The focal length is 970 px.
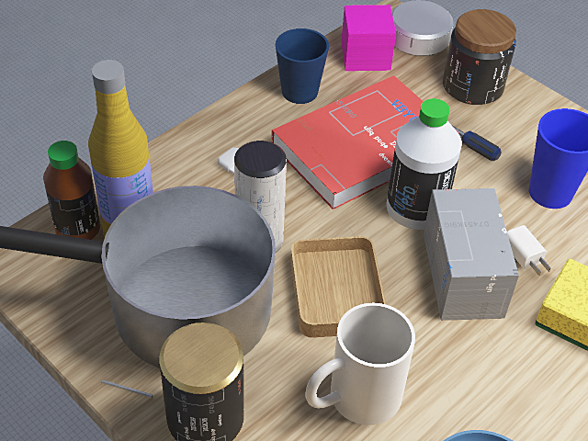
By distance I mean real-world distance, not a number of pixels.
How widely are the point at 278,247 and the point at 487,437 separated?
307 mm

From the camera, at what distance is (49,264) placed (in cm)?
105.3

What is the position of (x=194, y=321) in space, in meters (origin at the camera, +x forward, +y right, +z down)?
(0.898, -0.092, 0.093)

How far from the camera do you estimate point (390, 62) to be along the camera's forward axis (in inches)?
50.35

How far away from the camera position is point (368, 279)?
1.050 meters

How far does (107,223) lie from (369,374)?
1.137 ft

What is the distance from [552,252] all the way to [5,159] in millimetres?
1685

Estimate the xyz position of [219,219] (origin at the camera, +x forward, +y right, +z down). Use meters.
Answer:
(1.034, -0.080, -0.001)

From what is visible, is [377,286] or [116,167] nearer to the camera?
[116,167]

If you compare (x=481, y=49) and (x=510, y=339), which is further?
(x=481, y=49)

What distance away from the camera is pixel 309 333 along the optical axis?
39.20 inches

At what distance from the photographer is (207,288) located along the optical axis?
103.4cm

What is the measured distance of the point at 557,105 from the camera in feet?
4.111

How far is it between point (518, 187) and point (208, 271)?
1.257 ft

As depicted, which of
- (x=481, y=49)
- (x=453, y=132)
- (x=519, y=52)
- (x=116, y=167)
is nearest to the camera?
(x=116, y=167)

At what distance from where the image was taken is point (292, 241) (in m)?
1.087

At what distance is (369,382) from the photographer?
0.881m

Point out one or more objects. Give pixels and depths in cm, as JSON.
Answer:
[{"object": "charger", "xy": [526, 249], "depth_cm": 106.0}, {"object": "block", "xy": [367, 38], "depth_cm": 124.6}, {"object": "can", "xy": [203, 383], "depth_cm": 83.2}, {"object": "screwdriver", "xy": [480, 144], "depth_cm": 117.6}]
